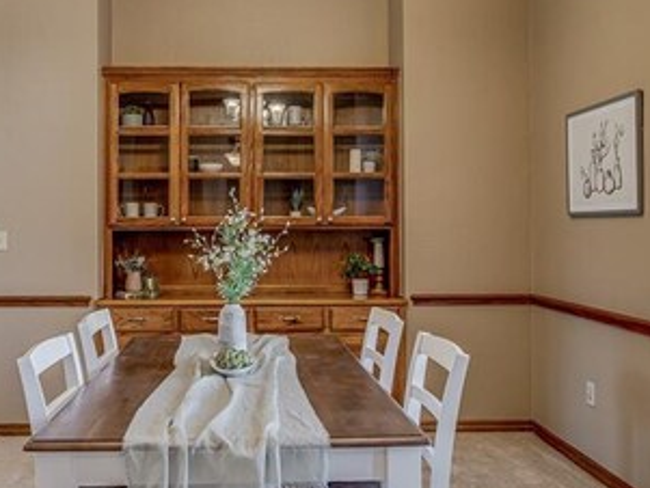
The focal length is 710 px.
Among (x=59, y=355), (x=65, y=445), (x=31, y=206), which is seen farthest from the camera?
(x=31, y=206)

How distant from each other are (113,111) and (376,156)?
5.52 feet

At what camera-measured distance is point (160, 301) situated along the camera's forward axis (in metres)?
4.17

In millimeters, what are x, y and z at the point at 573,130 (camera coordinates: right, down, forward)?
(1292, -603, 3822)

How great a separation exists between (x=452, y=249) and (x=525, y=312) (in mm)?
588

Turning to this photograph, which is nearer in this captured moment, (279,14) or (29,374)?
(29,374)

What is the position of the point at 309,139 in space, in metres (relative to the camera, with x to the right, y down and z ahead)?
(-0.11, -0.68, 4.51)

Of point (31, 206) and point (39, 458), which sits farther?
point (31, 206)

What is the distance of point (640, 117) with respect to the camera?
10.5 feet

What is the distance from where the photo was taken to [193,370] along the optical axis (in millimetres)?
2360

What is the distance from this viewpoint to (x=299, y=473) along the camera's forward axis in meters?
1.70

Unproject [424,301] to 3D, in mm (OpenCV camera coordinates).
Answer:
(582, 337, 4324)

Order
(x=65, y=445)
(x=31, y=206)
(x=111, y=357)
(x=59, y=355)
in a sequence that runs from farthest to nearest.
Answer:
(x=31, y=206)
(x=111, y=357)
(x=59, y=355)
(x=65, y=445)

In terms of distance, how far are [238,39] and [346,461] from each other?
11.5 feet

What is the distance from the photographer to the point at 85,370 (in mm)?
2743

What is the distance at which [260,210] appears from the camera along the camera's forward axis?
4.42m

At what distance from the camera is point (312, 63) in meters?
4.67

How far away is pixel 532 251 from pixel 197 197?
2091 millimetres

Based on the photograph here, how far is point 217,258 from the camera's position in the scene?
2533 mm

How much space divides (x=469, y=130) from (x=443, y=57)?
1.55ft

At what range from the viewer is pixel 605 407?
3562mm

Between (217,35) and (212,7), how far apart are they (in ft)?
0.62

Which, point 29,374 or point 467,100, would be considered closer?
point 29,374
